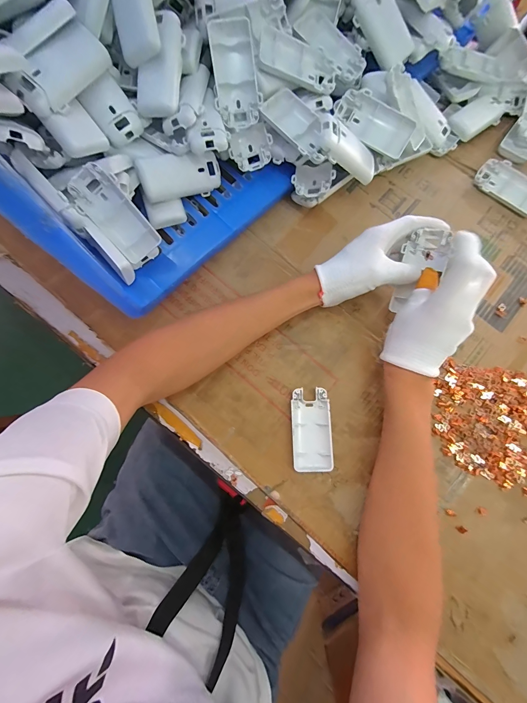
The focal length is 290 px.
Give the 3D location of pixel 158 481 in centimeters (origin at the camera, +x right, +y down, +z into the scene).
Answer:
(-15.9, 19.6, 44.0)

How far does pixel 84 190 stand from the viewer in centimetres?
30.3

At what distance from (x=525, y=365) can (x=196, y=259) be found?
0.43m

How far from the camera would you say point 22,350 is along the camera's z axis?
1.50 meters

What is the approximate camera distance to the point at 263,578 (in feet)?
1.44

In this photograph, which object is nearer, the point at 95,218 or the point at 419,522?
the point at 419,522

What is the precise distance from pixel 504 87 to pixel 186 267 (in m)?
0.55

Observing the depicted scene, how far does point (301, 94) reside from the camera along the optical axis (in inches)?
14.01

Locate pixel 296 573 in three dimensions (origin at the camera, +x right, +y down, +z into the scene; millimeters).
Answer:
(51, 339, 445)

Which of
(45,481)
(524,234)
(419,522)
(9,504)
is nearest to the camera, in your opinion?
(9,504)

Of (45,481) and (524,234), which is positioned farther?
(524,234)

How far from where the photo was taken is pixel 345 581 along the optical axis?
0.33 metres

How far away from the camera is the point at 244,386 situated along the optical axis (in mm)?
364

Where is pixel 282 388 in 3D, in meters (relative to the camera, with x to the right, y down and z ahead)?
(0.024, 0.047, 0.366)

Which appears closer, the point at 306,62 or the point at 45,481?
the point at 45,481

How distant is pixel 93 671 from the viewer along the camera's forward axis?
202 millimetres

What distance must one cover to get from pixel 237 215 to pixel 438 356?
0.29 metres

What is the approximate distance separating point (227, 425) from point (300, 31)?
490 millimetres

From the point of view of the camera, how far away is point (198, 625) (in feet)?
1.19

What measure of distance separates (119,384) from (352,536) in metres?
0.31

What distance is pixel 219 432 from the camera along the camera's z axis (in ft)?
1.16

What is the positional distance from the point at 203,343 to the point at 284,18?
0.39 meters

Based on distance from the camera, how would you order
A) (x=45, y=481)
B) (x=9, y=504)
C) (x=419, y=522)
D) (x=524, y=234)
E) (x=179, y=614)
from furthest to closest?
(x=524, y=234), (x=179, y=614), (x=419, y=522), (x=45, y=481), (x=9, y=504)
